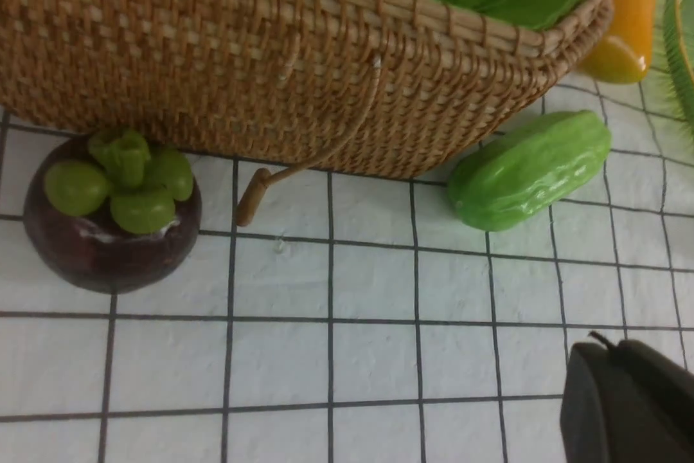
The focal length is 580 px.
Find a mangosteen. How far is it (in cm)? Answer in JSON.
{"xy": [110, 211], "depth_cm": 21.1}
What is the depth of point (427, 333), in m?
0.315
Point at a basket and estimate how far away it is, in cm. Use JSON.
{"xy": [287, 77], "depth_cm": 21.3}
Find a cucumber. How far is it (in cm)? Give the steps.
Pixel: (531, 170)
Opposite edges: (509, 133), (550, 203)
Size in the image = √((550 - 509)² + (203 - 133)²) = 81 px
Physical size ≈ 4.6 cm
Distance from the camera = focal length × physical size / size in the image = 580 × 4.6 / 81 = 32.9 cm
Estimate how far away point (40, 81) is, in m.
0.222
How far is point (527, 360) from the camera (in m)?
0.337
